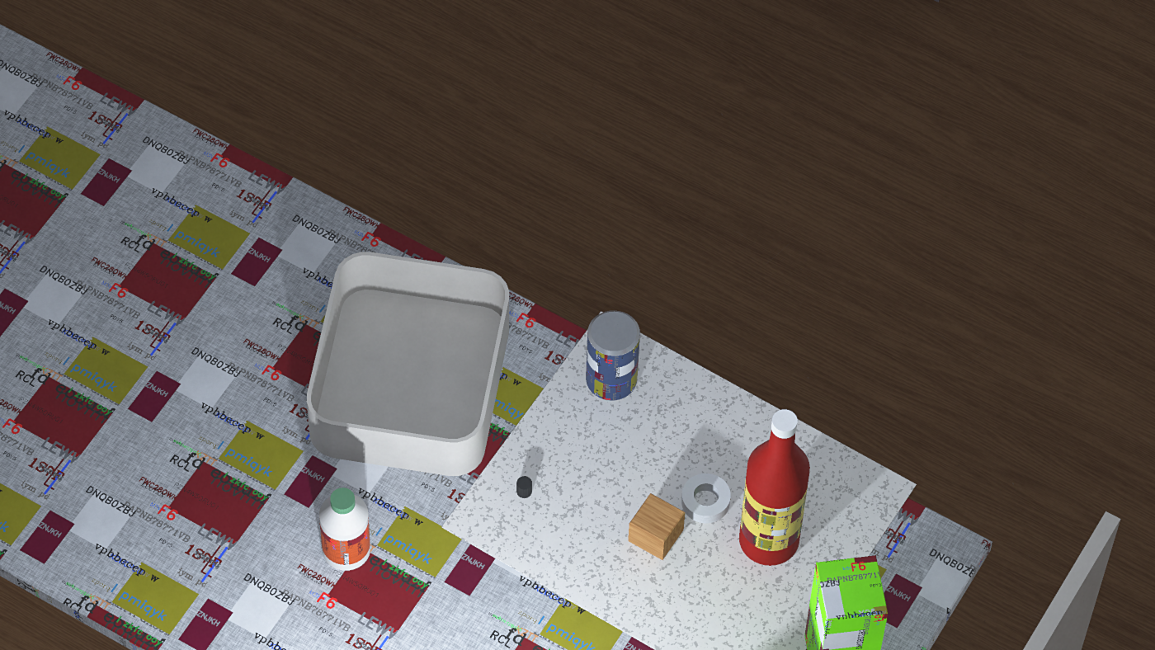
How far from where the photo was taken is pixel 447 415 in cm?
480.7

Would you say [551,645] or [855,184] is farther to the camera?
[855,184]

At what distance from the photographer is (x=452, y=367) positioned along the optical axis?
15.890 feet

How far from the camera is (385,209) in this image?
600.9 cm

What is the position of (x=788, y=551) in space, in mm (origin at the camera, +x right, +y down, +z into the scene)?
(262, 282, 4688)

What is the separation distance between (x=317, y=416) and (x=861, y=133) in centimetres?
165.6

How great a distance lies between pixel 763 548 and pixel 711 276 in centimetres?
133.4

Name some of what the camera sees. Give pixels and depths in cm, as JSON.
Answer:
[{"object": "box", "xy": [846, 605], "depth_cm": 445.7}, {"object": "bottle", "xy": [775, 495], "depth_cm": 454.9}]

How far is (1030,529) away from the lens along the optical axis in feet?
18.807

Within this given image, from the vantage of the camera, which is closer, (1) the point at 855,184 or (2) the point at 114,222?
(2) the point at 114,222

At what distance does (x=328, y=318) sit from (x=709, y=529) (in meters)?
0.552

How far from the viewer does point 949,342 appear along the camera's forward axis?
5.900m

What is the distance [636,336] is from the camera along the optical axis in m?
4.732

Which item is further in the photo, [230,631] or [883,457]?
[883,457]

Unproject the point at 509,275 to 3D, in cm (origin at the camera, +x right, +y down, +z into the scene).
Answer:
(-10.7, -7.9, 595.0)

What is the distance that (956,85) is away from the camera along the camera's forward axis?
20.186ft

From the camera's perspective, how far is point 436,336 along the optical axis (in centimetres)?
486.7

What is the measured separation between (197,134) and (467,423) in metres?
0.572
